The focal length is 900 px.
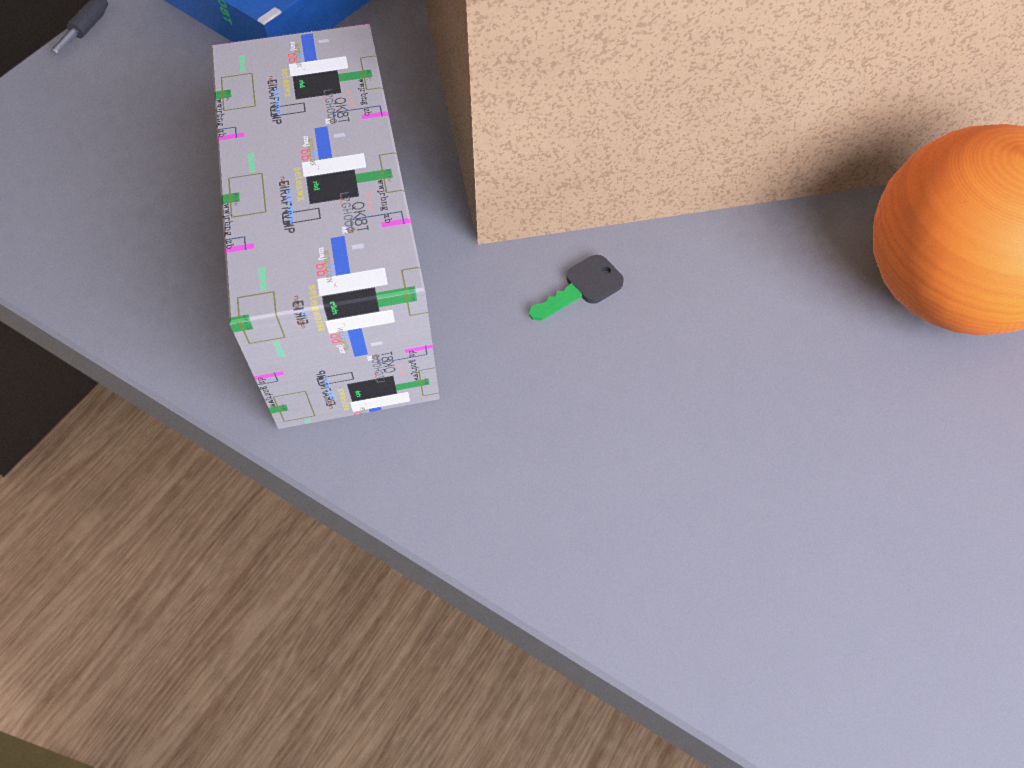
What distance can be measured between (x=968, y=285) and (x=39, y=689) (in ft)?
3.111

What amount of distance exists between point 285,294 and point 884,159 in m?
0.269

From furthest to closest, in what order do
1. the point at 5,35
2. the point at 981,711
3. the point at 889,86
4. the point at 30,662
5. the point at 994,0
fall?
the point at 30,662
the point at 5,35
the point at 889,86
the point at 994,0
the point at 981,711

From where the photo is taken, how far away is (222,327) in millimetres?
370

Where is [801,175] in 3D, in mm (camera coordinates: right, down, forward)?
(127, -91, 395)

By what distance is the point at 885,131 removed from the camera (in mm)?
381

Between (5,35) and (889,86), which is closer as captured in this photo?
(889,86)

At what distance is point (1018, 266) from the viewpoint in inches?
12.35

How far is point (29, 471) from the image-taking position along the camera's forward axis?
104.9 cm

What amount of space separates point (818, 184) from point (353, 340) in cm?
22.6

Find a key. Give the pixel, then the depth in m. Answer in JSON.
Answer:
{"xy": [583, 286], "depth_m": 0.377}

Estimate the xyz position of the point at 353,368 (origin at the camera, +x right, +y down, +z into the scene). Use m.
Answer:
(-0.056, -0.006, 0.321)

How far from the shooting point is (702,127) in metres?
0.358

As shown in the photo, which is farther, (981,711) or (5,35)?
(5,35)

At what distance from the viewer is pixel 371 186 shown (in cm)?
31.4

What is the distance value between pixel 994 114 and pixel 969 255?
106 millimetres

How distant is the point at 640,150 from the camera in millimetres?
362

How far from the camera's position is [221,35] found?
1.524ft

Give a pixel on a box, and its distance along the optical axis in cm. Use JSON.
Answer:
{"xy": [318, 228], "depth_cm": 30.4}
